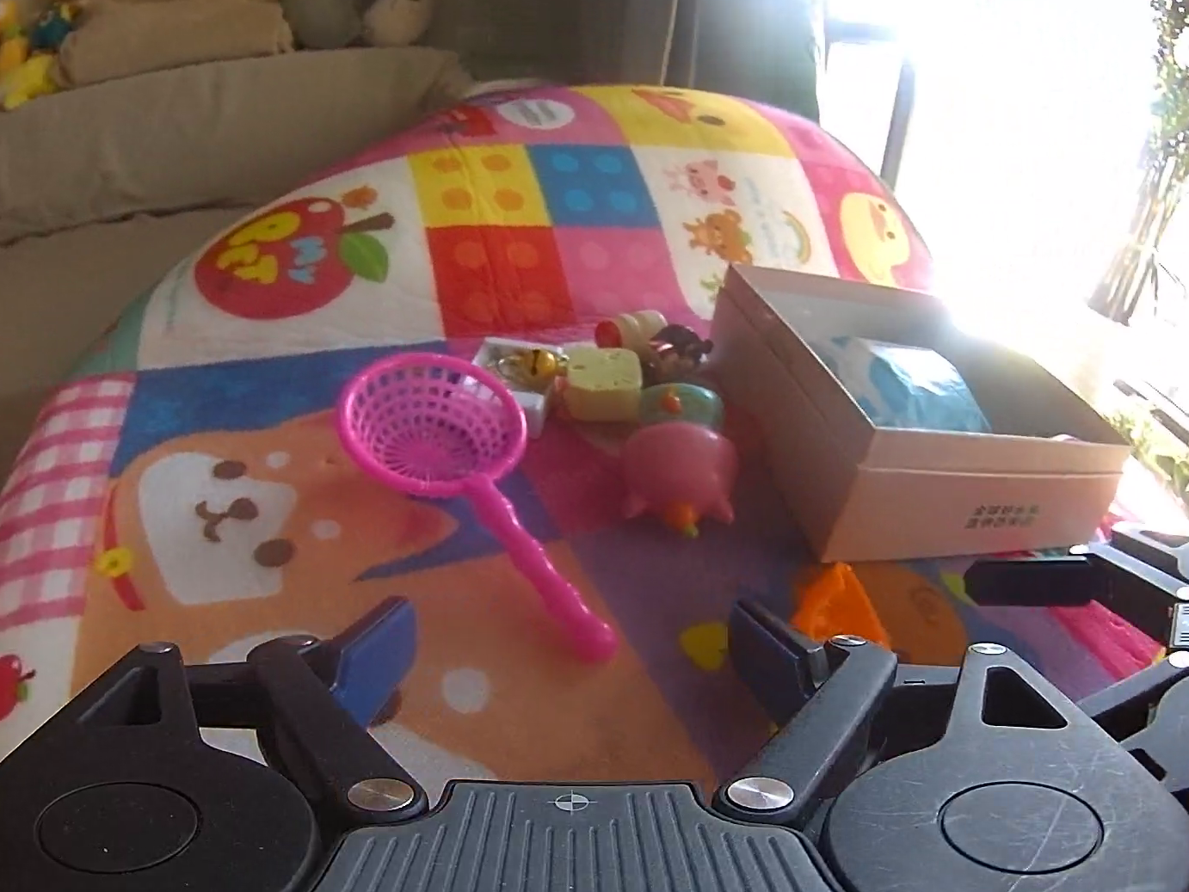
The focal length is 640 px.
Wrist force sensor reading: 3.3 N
<question>Does the width of the pink rounded pig-like toy at (x=680, y=476) exceed 0.02 m? (yes/no)</question>
<answer>Yes</answer>
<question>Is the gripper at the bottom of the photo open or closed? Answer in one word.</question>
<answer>Open</answer>
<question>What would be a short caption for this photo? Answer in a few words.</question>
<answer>Gripper facing toys on a cartoon blanket</answer>
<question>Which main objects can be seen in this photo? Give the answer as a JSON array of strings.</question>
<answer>["pink slotted scoop", "open cardboard box", "pink rounded toy", "pale yellow block toy", "gold bell", "orange object", "colourful cartoon blanket", "robot gripper"]</answer>
<question>Checking: how far is the teal toy at (x=684, y=404) from the gold bell at (x=520, y=365), in meters? Number only.</question>
<answer>0.108</answer>
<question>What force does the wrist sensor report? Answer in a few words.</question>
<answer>3.3 N</answer>
